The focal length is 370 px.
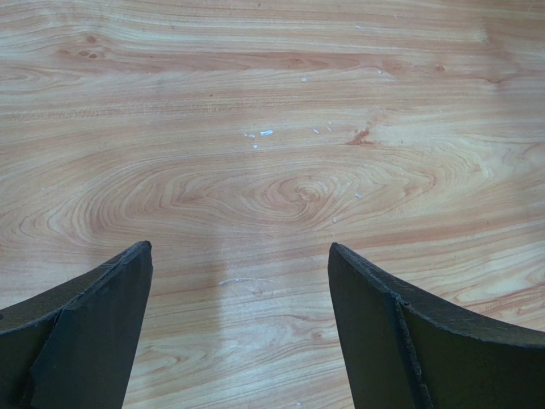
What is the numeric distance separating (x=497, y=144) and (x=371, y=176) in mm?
136

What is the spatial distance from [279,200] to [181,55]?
0.12 metres

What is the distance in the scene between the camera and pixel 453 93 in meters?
0.33

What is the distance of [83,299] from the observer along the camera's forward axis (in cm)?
8.4

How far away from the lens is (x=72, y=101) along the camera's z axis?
210 millimetres

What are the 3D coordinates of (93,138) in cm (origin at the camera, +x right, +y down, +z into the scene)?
(-10.6, -3.9, 21.0)

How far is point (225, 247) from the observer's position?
22.6 centimetres

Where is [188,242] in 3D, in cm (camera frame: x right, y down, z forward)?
(-5.1, 2.3, 21.9)

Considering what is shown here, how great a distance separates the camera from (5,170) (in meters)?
0.19

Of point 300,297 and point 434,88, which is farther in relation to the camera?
point 434,88

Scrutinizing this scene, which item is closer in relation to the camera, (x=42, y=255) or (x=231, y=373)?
(x=42, y=255)

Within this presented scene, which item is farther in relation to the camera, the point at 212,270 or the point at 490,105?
the point at 490,105

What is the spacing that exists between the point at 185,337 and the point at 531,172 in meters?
0.32

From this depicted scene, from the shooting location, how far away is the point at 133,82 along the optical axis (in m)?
0.23

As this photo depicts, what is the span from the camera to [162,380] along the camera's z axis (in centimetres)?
19.8

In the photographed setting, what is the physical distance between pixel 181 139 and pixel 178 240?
0.06 meters

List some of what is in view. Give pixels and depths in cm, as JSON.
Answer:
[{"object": "table", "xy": [231, 102], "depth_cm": 24.8}]

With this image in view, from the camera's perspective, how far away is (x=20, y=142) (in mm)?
195
